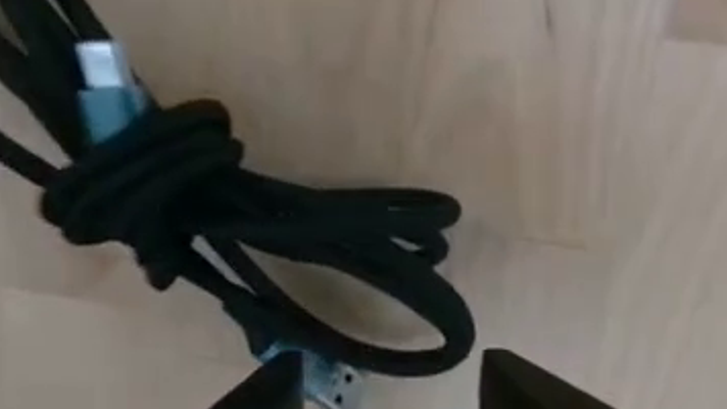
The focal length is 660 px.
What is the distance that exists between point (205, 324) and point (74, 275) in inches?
1.26

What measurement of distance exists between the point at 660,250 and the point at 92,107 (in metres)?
0.115

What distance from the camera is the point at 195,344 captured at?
15.0cm

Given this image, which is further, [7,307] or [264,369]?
[7,307]

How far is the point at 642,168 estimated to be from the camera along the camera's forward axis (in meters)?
0.138

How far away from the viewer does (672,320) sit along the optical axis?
0.478 feet

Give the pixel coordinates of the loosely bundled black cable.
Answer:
[221, 199]

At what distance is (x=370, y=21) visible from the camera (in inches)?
5.24

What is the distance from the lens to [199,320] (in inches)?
5.85

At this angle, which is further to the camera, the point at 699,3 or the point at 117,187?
the point at 699,3

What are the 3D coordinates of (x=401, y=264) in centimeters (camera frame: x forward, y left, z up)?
(12.6, -0.7, -1.2)

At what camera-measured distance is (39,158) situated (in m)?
0.138

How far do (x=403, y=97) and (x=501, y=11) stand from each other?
2.4cm

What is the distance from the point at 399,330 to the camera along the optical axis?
14.8cm

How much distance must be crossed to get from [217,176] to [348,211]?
0.024 metres

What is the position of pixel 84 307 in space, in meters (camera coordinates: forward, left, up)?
(0.149, 0.065, -0.024)

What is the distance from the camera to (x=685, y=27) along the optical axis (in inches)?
5.20

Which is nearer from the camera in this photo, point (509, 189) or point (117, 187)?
point (117, 187)
